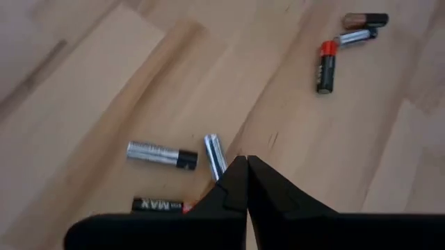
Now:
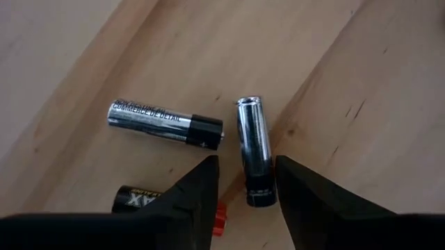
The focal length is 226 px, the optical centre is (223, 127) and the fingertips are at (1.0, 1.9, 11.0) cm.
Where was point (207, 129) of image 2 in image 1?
[188, 158]
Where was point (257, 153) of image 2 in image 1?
[219, 168]
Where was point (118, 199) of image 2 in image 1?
[135, 204]
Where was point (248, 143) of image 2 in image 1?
[214, 163]
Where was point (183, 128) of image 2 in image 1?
[174, 157]
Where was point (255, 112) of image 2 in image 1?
[215, 143]
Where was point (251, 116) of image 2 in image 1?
[213, 146]
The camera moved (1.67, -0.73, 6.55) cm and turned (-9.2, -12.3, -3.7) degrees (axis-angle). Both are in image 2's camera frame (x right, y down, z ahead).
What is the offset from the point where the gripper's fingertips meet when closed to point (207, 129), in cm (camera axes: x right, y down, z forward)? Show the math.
In image 1: (188, 158)
Lens distortion: small
With the camera's turn undone = (188, 158) rotated by (9.2, 12.3, 3.7) degrees = (236, 121)
Disparity in x = 236 - 207 = 29 px
Pixels from centre = 236 - 223 = 13 px
Depth = (focal length * move right - pixels from centre * move ahead) / disparity = (226 * 1.67 - 13 * 6.55) / 29 = (377.42 - 85.15) / 29 = 292.27 / 29 = 10.1 cm
Right of the camera = (x - centre x) * depth / focal length = (207 - 223) * 10.1 / 226 = -0.7 cm
Down from the camera = (y - centre y) * depth / focal length = (129 - 127) * 10.1 / 226 = 0.1 cm
Offset = (right, down, depth) - fingertips = (-0.7, 0.1, 10.1) - (1.0, 1.9, 11.0) = (-1.7, -1.8, -0.9) cm
Between the fingers? no
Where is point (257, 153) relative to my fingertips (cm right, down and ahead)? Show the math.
In image 1: (219, 168)
Lens distortion: small
With the camera's turn undone = (219, 168) rotated by (9.2, 12.3, 3.7) degrees = (266, 133)
Disparity in y = 133 - 153 = -20 px
Pixels from centre = 133 - 127 = 6 px
Depth = (focal length * move down - pixels from centre * move ahead) / disparity = (226 * (-0.73) - 6 * 6.55) / (-20) = (-164.98 - 39.3) / (-20) = -204.28 / (-20) = 10.2 cm
Right of the camera = (x - centre x) * depth / focal length = (257 - 223) * 10.2 / 226 = 1.5 cm
Down from the camera = (y - centre y) * depth / focal length = (153 - 127) * 10.2 / 226 = 1.2 cm
Offset = (right, down, depth) - fingertips = (1.5, 1.2, 10.2) - (1.0, 1.9, 11.0) = (0.5, -0.7, -0.8) cm
Between the fingers? yes
